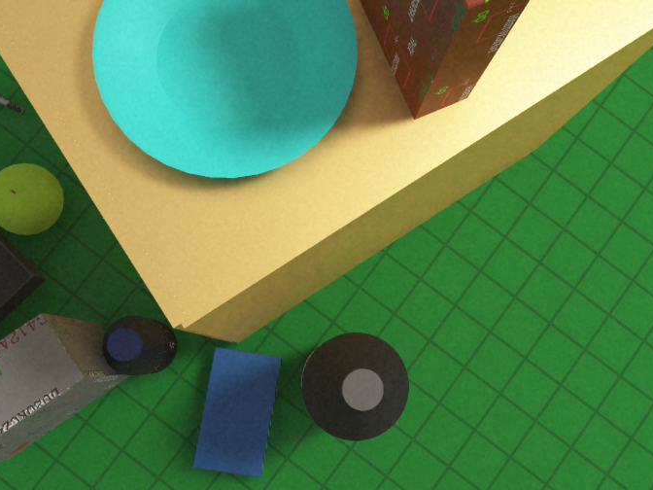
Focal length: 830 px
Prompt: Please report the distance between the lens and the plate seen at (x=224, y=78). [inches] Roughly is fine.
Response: ~20in

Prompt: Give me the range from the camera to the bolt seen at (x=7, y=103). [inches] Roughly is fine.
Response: ~37in

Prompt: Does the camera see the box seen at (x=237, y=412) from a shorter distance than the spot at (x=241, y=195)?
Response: no

